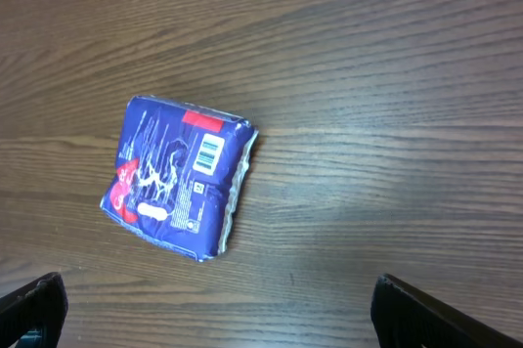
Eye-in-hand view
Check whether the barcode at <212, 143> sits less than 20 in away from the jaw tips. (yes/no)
yes
